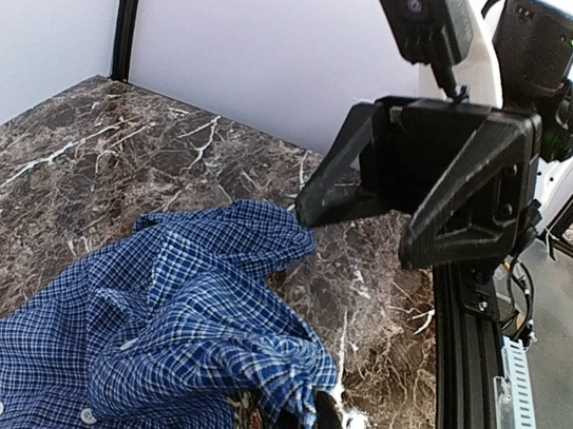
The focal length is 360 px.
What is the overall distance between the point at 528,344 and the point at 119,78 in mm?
907

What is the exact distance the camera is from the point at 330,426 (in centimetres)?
7.3

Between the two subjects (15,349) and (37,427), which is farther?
(15,349)

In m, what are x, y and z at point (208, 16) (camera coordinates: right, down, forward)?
(-0.148, -0.373, 0.603)

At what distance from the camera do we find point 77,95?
0.56 metres

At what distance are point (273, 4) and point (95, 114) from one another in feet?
1.18

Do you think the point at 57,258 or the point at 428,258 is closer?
the point at 428,258

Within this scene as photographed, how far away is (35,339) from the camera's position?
0.23 metres

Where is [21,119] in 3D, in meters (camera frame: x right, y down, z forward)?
(-0.435, -0.156, 0.471)

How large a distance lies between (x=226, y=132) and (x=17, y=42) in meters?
0.39

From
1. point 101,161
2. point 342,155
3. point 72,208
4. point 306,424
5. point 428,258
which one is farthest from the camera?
point 101,161

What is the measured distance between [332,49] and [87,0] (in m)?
0.46

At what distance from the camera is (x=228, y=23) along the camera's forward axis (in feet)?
1.97

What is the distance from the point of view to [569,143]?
0.22 metres

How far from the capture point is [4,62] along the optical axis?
40.5 cm

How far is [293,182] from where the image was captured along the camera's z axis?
1.797 feet

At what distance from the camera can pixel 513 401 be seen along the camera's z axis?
1.114ft
